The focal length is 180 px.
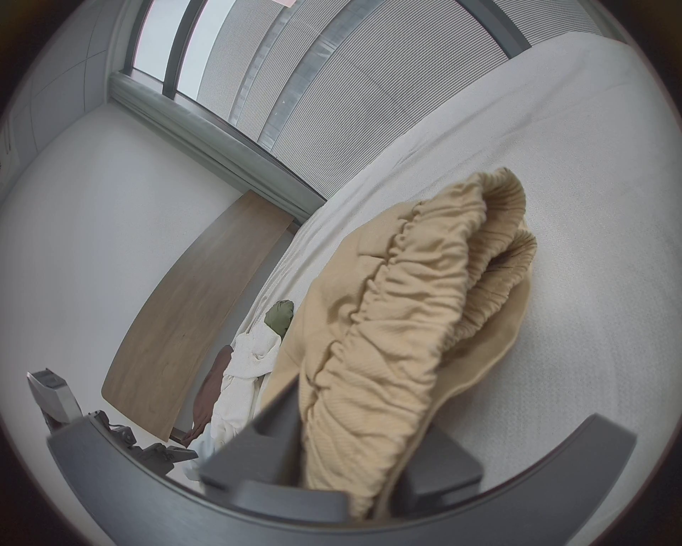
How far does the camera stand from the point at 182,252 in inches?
32.37

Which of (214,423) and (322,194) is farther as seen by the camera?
(322,194)

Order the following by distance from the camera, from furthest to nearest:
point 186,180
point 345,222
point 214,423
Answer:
point 186,180 → point 345,222 → point 214,423

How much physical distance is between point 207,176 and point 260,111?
1.931 feet

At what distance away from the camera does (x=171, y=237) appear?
31.56 inches

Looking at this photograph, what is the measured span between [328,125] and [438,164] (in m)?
0.871

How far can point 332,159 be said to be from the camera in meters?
0.954

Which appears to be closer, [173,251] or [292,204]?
[173,251]

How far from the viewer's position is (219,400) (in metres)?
0.270

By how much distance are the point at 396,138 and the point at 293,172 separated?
66.6 cm

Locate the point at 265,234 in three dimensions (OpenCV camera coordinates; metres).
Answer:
(-0.473, -0.244, 1.104)

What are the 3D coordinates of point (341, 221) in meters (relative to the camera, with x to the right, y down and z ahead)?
(0.003, -0.125, 0.441)

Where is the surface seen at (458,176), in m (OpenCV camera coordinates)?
(0.139, -0.114, 0.180)

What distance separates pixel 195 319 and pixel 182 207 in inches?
27.79

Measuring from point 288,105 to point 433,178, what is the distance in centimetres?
104.0

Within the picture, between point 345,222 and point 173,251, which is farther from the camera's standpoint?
point 173,251

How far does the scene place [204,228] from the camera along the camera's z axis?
3.105 ft

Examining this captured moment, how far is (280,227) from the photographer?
1.186m

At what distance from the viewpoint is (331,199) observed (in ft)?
3.193

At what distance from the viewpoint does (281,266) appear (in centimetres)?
88.1

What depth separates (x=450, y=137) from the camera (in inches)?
9.94

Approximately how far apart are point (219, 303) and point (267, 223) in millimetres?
589

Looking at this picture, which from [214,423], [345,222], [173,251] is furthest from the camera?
[173,251]
